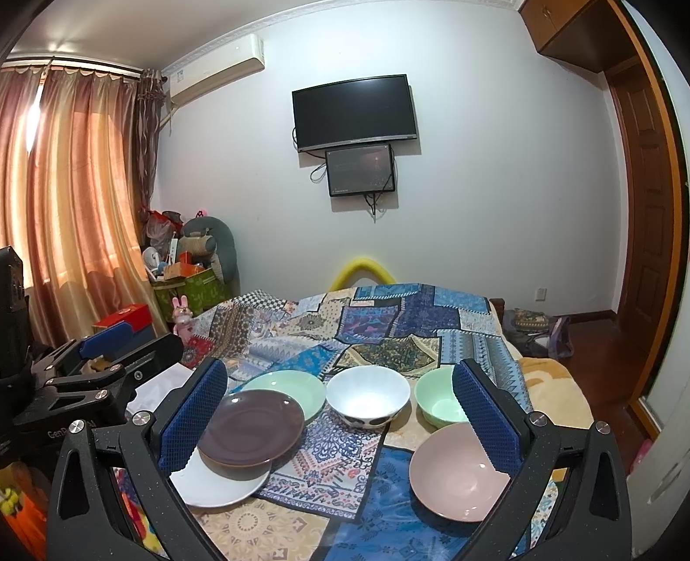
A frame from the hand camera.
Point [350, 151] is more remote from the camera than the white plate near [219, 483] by 1119 millimeters.
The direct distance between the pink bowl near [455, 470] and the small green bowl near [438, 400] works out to 160 millimeters.
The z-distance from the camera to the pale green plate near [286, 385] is 516 millimeters.
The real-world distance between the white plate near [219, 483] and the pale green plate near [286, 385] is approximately 264 millimeters.
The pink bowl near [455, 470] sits 257 millimeters from the camera.
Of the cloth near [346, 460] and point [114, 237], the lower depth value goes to the cloth near [346, 460].
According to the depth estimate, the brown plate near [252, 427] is 380 millimeters from the camera.
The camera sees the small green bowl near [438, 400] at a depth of 413 millimeters.
